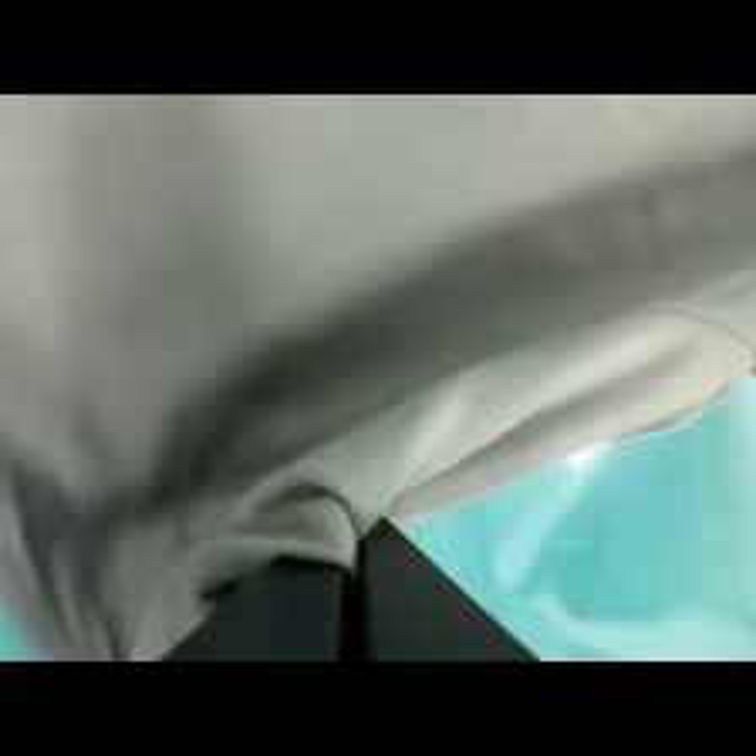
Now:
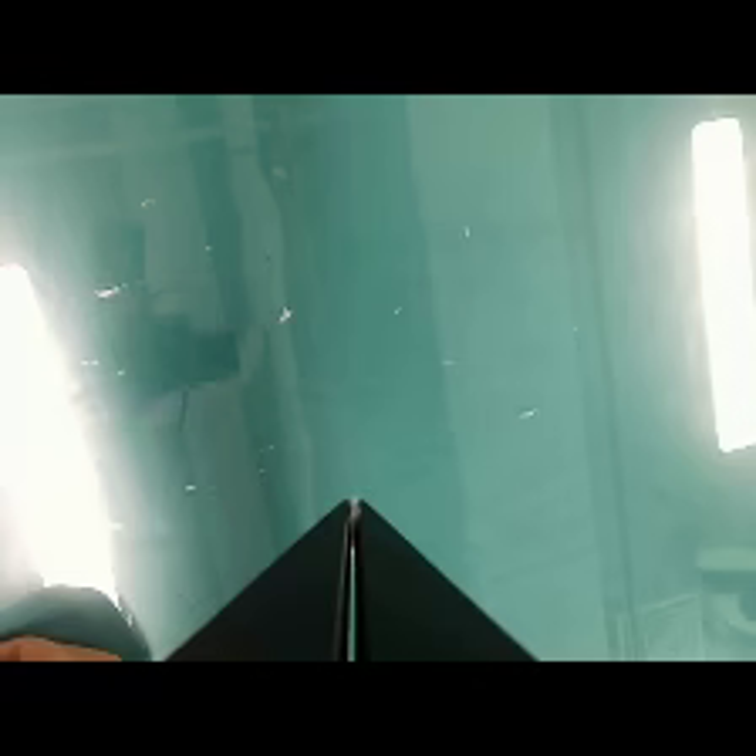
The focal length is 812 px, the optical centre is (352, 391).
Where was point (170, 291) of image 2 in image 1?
out of view
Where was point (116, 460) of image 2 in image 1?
out of view
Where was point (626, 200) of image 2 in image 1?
out of view
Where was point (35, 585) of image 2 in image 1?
out of view
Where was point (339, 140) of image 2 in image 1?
out of view
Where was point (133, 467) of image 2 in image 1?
out of view
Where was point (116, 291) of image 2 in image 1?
out of view
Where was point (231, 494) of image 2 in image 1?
out of view
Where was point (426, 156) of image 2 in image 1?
out of view
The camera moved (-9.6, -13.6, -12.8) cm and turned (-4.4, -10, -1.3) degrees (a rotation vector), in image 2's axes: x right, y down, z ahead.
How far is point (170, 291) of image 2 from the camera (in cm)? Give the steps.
In image 1: out of view, so can't triangulate
Depth by eye ≈ 34.8 cm
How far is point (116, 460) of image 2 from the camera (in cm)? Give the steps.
In image 1: out of view, so can't triangulate
Depth by eye ≈ 35.5 cm
